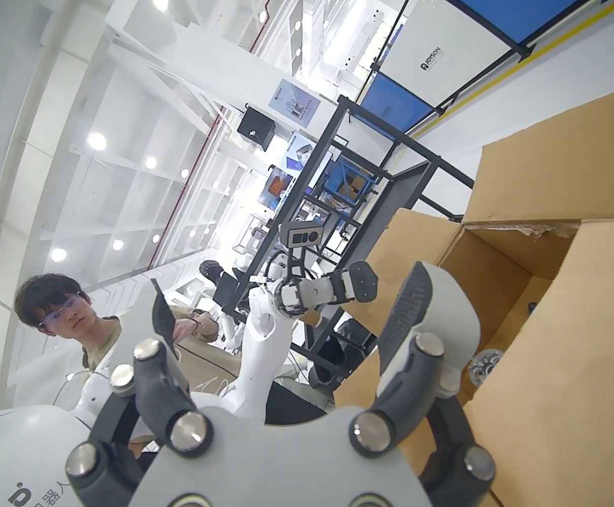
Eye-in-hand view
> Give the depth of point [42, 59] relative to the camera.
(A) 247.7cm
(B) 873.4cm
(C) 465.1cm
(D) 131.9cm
(A)
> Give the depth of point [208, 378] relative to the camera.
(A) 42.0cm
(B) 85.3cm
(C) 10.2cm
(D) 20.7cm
(B)
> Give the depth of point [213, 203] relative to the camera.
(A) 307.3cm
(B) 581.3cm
(B)
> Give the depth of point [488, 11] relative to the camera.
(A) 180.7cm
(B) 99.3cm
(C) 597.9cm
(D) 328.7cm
(A)
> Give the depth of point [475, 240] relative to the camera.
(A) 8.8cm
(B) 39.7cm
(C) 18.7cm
(B)
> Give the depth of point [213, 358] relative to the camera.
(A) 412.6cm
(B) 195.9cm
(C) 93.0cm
(C)
